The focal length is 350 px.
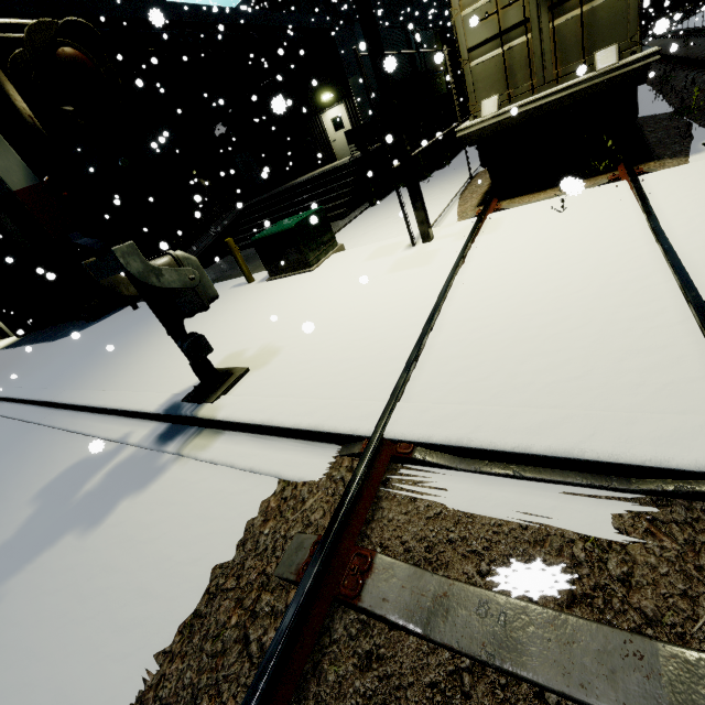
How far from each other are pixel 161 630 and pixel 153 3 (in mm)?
24032

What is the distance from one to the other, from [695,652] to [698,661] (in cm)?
3

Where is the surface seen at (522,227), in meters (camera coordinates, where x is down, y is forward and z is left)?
(-1.87, 5.27, -2.54)

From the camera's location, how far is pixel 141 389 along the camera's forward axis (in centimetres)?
569

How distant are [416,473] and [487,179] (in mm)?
8864

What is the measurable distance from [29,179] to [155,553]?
3.49 m

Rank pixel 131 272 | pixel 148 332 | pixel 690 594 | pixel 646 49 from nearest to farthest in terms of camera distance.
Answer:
1. pixel 690 594
2. pixel 131 272
3. pixel 646 49
4. pixel 148 332

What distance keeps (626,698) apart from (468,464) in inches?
49.4

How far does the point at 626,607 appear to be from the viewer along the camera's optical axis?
158 centimetres

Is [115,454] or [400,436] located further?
[115,454]

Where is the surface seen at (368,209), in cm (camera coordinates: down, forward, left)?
(-510, 1261, -57)

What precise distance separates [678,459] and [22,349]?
69.3ft

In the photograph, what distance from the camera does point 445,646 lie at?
5.55 ft

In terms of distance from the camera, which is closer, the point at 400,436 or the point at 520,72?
the point at 400,436

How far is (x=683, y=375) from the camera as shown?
2215 mm

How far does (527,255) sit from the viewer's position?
14.6ft

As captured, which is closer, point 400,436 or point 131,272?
point 400,436

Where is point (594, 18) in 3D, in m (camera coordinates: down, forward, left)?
(-5.01, 5.29, -3.63)

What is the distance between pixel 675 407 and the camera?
2064 mm

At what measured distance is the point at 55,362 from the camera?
10.2 m

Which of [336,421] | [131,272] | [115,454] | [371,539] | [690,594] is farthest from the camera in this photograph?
[115,454]

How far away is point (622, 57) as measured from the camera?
5387 mm

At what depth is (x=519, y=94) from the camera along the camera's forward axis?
617cm
